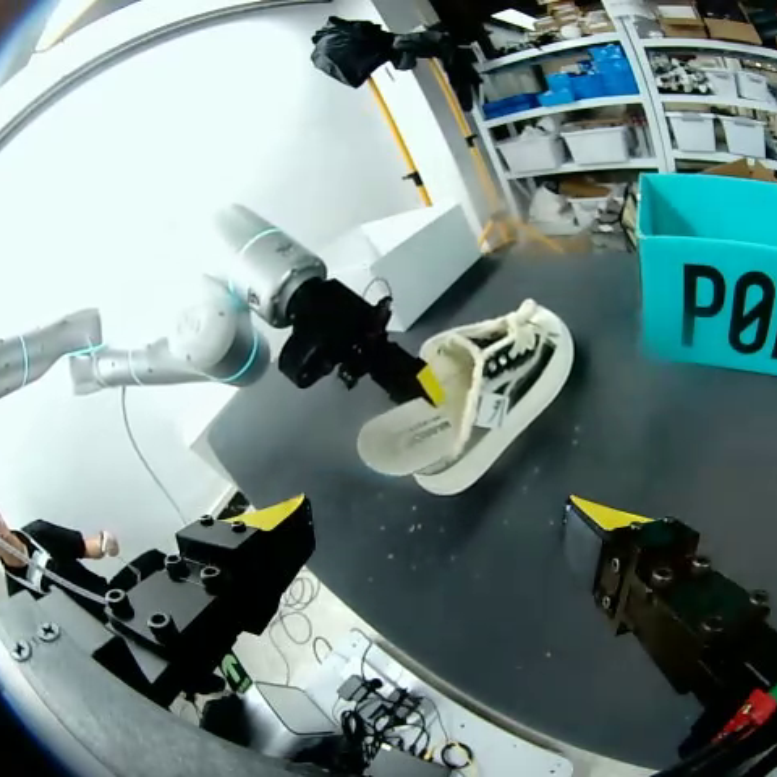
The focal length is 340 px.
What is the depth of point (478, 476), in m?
0.32
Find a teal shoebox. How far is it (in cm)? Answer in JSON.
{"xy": [727, 306], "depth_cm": 24.6}
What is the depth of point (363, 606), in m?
0.27
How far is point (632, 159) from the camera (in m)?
1.49
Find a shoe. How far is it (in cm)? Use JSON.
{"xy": [501, 368], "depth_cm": 32.9}
